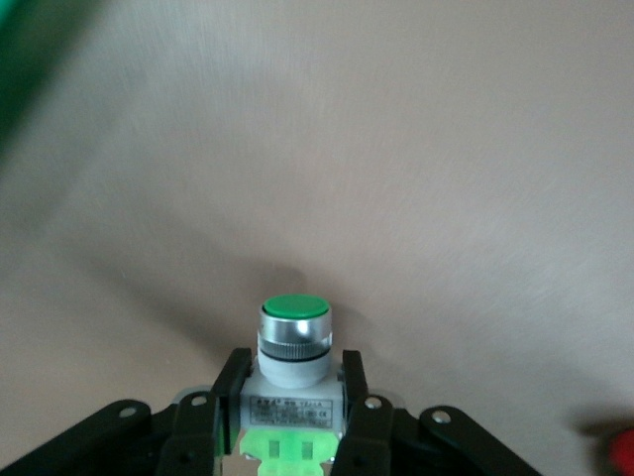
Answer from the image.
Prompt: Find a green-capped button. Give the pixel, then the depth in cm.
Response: (294,328), 13.2 cm

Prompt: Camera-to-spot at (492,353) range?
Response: about 17.9 cm

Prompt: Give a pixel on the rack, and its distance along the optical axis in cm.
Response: can't see any rack

